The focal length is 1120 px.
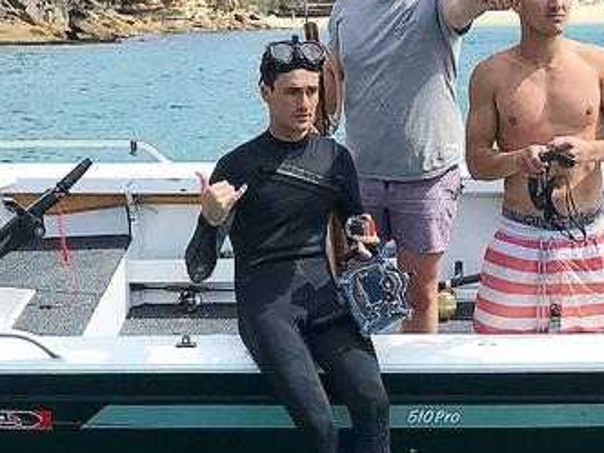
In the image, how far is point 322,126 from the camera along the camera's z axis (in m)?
4.15

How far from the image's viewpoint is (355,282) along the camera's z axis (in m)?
3.67

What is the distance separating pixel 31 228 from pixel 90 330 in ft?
1.72

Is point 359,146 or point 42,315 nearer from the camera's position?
point 359,146

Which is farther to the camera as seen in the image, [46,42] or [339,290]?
[46,42]

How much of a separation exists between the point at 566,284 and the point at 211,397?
53.2 inches

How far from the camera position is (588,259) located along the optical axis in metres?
4.01

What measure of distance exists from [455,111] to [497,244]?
0.51m

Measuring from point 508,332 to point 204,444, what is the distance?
1.19m

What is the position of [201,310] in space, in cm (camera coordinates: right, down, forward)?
(-52, 43, 579)

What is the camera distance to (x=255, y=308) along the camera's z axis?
3794mm

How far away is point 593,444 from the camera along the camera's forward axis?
3.97 m

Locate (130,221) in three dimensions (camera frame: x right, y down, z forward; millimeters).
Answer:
(-957, -30, 6248)

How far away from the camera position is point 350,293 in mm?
3691

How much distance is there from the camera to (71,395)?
3.93 metres

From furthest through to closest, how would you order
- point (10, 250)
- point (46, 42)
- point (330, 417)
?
point (46, 42), point (10, 250), point (330, 417)

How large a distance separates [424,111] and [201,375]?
47.9 inches

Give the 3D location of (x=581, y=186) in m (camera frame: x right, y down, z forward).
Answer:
(1.00, -0.14, 4.01)

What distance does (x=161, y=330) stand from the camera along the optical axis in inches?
217

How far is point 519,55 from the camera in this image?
395cm

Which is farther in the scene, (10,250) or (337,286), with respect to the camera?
(10,250)

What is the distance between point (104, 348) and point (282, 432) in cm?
70

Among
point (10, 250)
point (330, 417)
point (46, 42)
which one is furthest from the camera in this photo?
point (46, 42)
